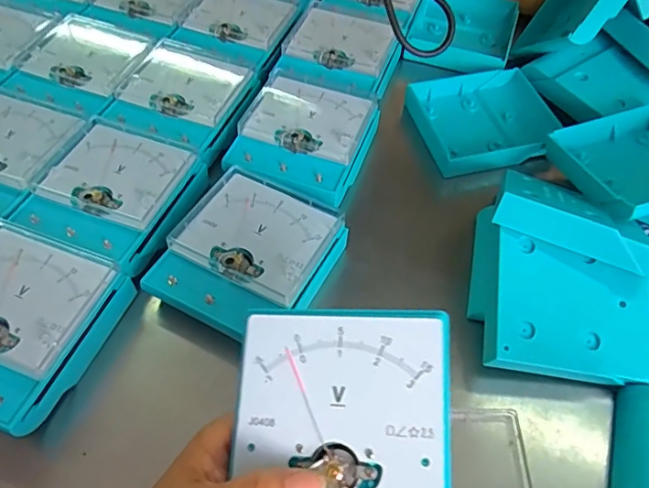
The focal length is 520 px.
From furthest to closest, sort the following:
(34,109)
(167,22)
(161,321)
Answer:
(167,22), (34,109), (161,321)

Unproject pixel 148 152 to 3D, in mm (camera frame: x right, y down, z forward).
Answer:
(-140, -73, 412)

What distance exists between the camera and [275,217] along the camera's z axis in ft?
1.240

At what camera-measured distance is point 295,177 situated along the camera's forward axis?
1.331ft

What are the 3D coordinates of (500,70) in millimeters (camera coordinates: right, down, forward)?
(173, -171, 509)

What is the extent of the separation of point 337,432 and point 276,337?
0.051m

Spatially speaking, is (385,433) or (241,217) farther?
(241,217)

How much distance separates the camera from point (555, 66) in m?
0.484

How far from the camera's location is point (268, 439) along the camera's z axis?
23.5 cm

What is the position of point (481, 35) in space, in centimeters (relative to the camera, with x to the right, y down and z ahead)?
(16.8, -22.3, 55.4)

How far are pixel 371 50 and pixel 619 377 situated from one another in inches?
13.55

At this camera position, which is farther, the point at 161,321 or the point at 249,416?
the point at 161,321

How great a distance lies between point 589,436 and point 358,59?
361 mm

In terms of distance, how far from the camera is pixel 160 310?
38.4 centimetres

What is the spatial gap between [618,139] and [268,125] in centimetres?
29.6

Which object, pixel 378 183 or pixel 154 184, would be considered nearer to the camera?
pixel 154 184

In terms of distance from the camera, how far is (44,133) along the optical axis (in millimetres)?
417

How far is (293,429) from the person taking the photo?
0.768 ft

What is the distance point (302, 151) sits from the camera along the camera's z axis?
0.422 metres

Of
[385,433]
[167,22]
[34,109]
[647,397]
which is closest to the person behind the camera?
[385,433]

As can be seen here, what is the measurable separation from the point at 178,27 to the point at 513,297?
0.399 meters

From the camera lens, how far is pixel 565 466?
315 mm

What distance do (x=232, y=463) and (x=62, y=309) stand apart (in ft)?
0.538
